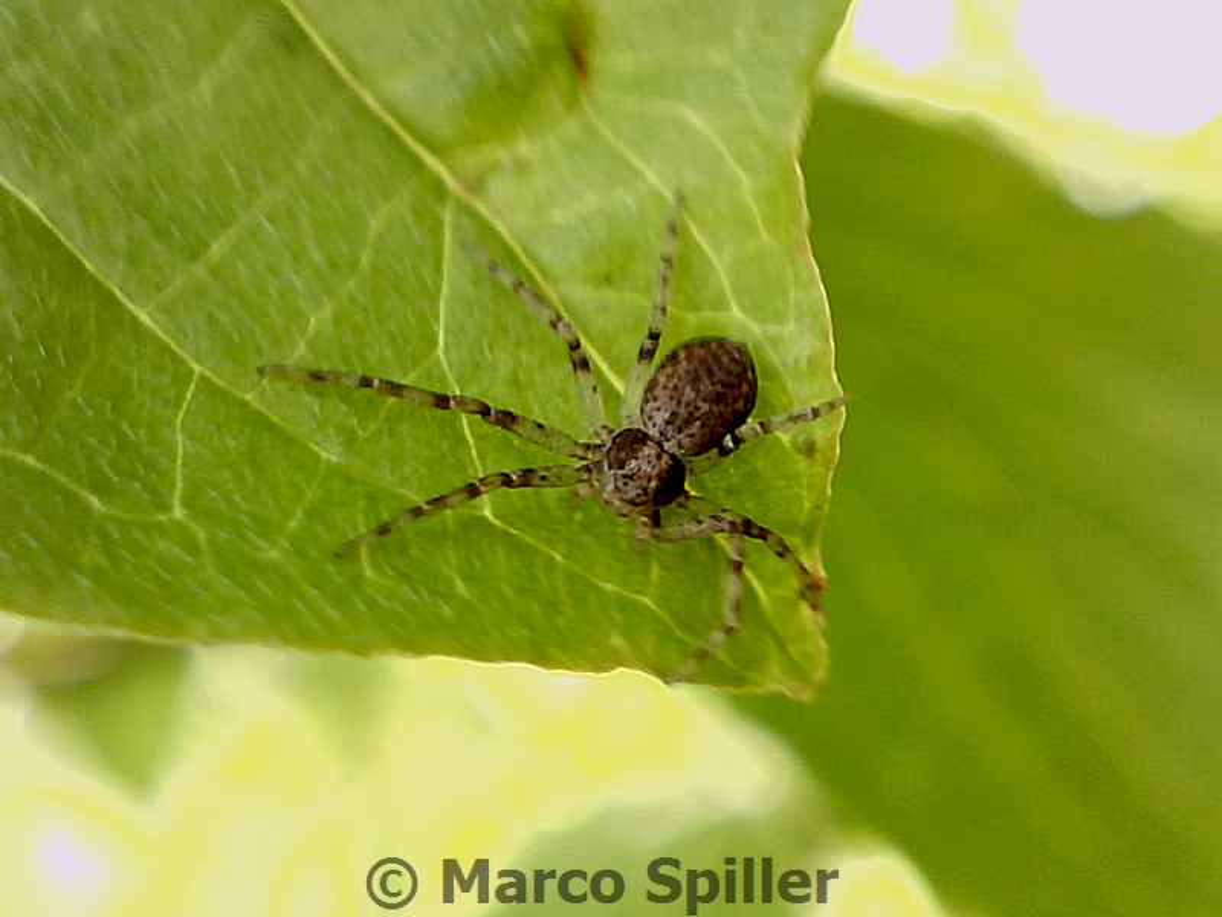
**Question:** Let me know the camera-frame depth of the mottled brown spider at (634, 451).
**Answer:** Looks like 4.8 centimetres.

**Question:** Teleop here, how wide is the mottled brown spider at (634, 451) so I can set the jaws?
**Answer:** Something like 1.3 centimetres.

